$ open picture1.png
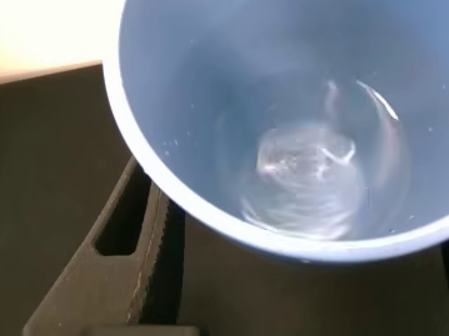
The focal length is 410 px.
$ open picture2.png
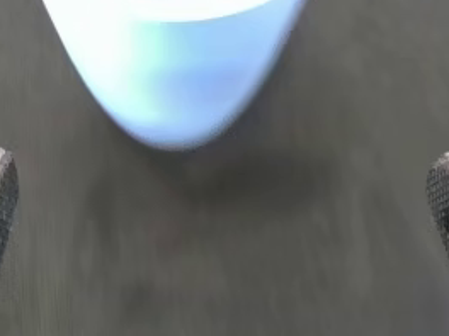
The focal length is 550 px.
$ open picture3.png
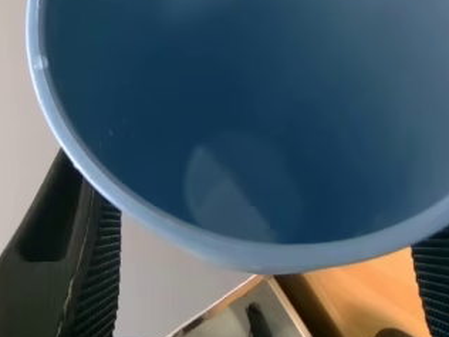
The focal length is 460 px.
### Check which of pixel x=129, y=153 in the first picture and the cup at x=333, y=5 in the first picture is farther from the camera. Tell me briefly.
pixel x=129, y=153 in the first picture

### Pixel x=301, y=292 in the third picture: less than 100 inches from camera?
Yes

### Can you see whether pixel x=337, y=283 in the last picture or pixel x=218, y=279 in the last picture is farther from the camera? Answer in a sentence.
I think pixel x=337, y=283 in the last picture.

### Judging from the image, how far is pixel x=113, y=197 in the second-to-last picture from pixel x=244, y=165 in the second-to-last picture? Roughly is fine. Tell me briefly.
Just about 2 inches.

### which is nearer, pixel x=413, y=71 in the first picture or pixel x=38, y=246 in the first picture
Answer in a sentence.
Pixel x=413, y=71 in the first picture sits closer.

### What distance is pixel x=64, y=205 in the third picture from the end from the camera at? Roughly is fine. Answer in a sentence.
The camera is 14 inches from pixel x=64, y=205 in the third picture from the end.

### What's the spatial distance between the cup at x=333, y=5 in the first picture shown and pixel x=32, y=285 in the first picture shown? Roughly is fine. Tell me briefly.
Close to 12 inches.

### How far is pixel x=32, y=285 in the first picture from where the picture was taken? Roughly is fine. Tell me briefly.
Roughly 13 inches.

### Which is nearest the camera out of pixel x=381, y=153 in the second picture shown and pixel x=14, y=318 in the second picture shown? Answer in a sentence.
The nearer one is pixel x=14, y=318 in the second picture shown.

